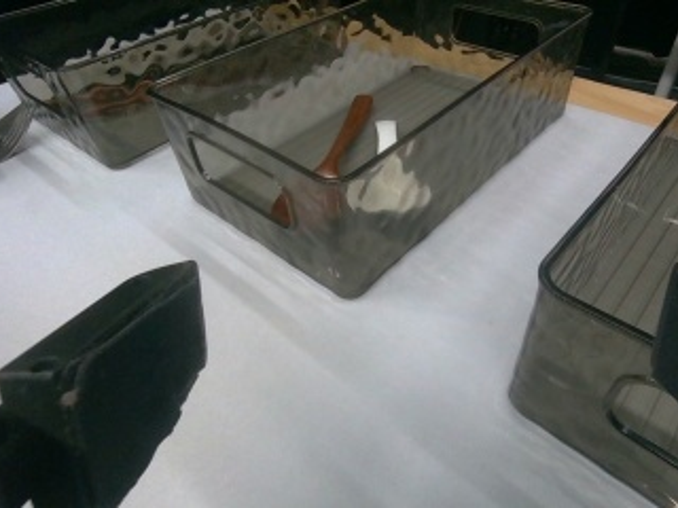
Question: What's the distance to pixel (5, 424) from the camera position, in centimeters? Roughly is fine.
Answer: 6 cm

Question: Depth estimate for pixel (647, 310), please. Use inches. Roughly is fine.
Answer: 8 in

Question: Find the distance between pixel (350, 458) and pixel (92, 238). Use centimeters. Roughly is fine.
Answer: 21 cm

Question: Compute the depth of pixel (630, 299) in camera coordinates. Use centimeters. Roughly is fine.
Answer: 22 cm

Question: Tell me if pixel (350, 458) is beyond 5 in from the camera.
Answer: yes

